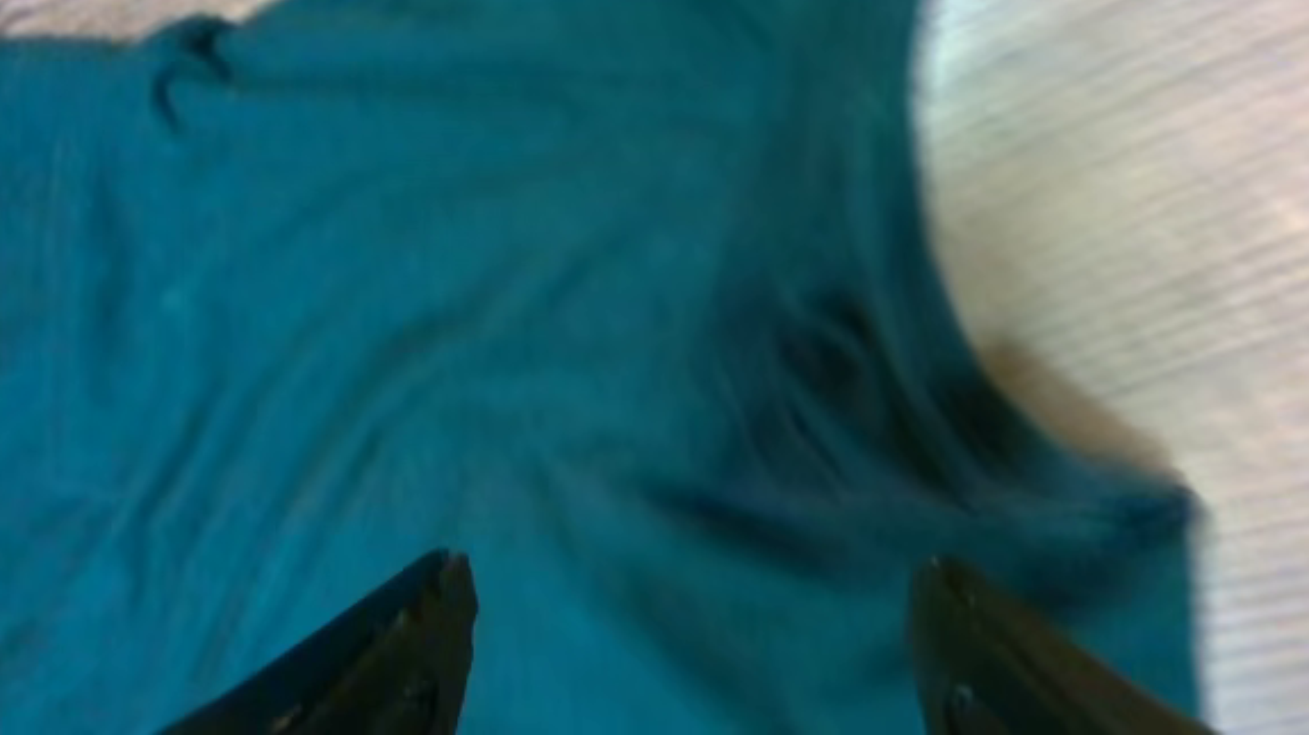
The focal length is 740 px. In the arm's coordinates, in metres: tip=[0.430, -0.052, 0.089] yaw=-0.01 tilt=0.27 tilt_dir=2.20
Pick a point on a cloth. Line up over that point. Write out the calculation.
Cloth: pixel (449, 267)
Spot straight below the gripper: (749, 385)
Offset right in the image ~ -0.080 m
Offset up in the image ~ 0.026 m
Image right, in the arm's axes = (cos(yaw), sin(yaw)) = (cos(-0.01), sin(-0.01)) = (1.000, -0.010)
Image up, in the arm's axes = (-sin(yaw), cos(yaw)) = (0.010, 1.000)
Move = offset right * image right + offset up * image up = -0.080 * (1.000, -0.010) + 0.026 * (0.010, 1.000) = (-0.080, 0.027) m
Goal = tip + move = (0.430, -0.052) + (-0.080, 0.027) = (0.350, -0.025) m
Length of the move = sqrt((-0.080)**2 + 0.027**2) = 0.084 m
Lined up already (within 0.02 m)? 0.084 >= 0.02, so no
